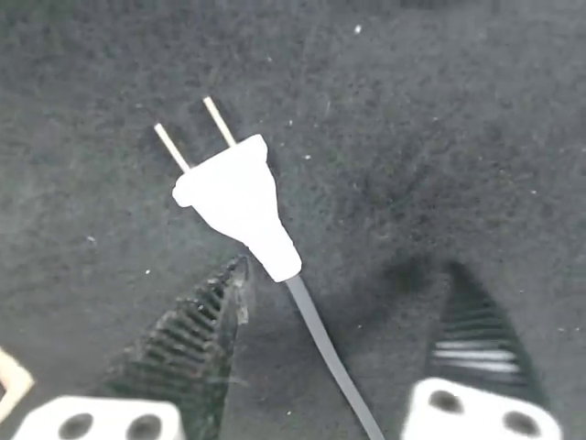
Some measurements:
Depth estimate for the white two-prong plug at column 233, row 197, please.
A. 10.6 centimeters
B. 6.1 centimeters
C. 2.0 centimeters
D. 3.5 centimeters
A
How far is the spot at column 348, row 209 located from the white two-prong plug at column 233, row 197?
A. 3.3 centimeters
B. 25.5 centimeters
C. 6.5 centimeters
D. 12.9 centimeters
A
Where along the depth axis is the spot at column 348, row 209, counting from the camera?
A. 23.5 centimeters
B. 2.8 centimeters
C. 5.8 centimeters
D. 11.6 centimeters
D
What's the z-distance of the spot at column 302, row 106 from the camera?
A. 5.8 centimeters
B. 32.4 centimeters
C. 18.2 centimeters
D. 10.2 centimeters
D
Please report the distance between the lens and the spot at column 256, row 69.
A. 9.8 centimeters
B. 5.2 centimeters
A
